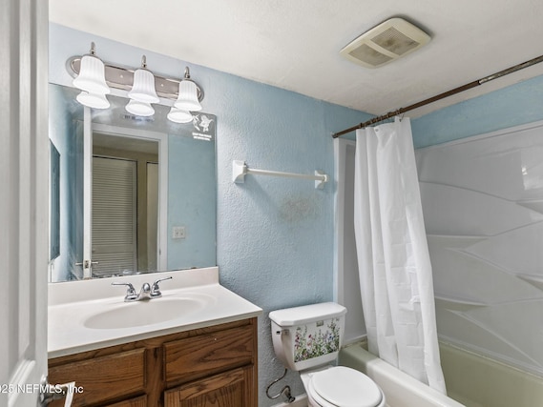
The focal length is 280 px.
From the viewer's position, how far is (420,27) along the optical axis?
1.28m

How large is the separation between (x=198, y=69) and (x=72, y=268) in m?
1.23

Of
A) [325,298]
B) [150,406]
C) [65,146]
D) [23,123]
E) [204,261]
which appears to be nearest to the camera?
[23,123]

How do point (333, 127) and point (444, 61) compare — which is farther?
point (333, 127)

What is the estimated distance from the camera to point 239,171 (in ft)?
5.66

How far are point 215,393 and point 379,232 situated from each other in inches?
49.9

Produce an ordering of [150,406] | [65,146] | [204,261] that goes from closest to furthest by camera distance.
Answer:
[150,406]
[65,146]
[204,261]

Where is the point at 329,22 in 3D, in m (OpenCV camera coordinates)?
(0.27, -0.82, 1.27)

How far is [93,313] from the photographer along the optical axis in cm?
124

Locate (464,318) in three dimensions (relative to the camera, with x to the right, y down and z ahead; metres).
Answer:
(1.40, 0.83, 1.98)

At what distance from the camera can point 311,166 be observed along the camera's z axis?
2045mm

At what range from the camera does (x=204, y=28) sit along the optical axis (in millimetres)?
1335

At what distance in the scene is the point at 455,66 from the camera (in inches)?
62.9

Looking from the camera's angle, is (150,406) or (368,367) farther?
(368,367)

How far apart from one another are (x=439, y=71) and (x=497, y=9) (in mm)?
511

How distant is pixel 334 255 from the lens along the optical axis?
83.4 inches

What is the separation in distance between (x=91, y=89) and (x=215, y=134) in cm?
62

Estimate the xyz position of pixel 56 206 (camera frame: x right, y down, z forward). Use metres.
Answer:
(-0.97, 0.01, 1.34)

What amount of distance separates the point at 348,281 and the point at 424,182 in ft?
3.38

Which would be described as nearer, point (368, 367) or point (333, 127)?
point (368, 367)

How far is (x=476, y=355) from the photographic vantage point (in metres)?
1.89

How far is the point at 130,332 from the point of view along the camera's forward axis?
1.04 meters

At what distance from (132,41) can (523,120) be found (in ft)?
7.58
